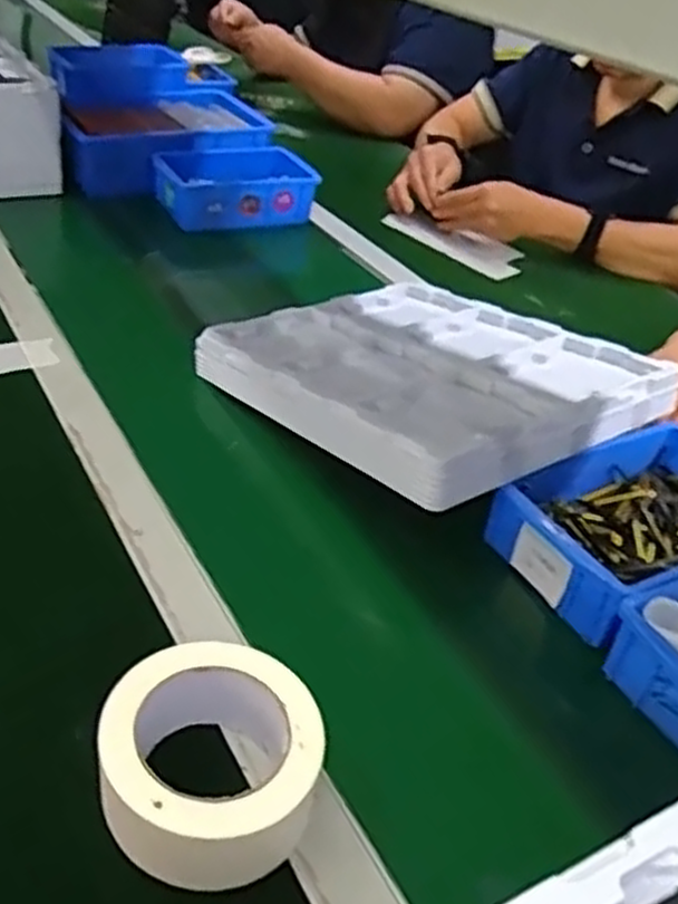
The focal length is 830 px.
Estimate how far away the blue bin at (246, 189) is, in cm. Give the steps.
Edge pixels: (155, 193), (320, 182)
Real size ≈ 21.8 cm
Size in the image = √((320 − 155)² + (193 − 182)²) = 165 px
Depth = focal length × real size ÷ size in the image = 830 × 21.8 ÷ 165 = 109.7 cm
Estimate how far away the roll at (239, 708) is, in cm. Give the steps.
Edge pixels: (210, 641), (210, 893)
Real size ≈ 13.0 cm
Size in the image = 893 − 641 = 252 px
Depth = focal length × real size ÷ size in the image = 830 × 13.0 ÷ 252 = 42.8 cm
